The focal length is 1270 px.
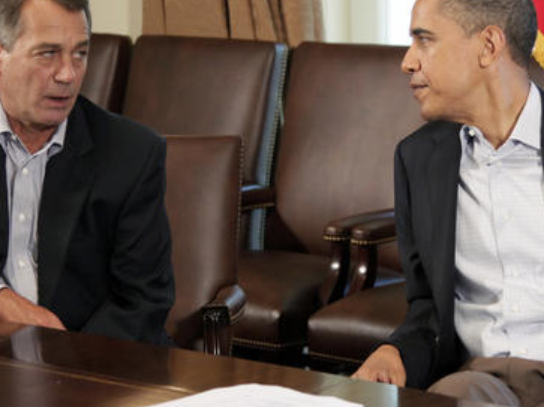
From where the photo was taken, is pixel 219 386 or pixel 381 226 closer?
pixel 219 386

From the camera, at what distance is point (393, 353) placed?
2.25m

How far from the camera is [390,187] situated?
12.6ft

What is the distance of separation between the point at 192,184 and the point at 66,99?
15.7 inches

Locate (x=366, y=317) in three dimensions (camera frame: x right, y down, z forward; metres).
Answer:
(0.24, 0.29, 3.21)

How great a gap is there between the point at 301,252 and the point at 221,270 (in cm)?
128

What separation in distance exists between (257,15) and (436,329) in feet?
7.89

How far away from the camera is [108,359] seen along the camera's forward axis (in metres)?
1.88

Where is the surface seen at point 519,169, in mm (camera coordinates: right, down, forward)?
(461, -63, 2359)

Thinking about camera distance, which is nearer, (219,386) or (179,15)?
(219,386)

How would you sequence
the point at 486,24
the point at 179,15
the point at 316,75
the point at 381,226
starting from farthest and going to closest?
the point at 179,15 > the point at 316,75 > the point at 381,226 > the point at 486,24

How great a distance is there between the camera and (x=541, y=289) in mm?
2296

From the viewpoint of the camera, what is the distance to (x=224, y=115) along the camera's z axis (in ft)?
13.9

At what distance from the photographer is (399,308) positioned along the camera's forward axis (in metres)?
3.21

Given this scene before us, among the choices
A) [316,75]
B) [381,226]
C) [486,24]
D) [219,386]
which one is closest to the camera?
[219,386]

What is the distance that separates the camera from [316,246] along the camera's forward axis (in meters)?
4.00

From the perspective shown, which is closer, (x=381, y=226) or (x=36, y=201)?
(x=36, y=201)

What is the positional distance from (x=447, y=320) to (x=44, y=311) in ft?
2.40

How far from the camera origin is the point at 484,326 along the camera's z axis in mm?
2355

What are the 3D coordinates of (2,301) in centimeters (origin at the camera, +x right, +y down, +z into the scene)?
(-48, 17, 229)

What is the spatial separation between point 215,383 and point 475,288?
0.78m

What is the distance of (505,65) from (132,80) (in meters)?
2.35

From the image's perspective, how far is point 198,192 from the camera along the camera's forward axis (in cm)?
282
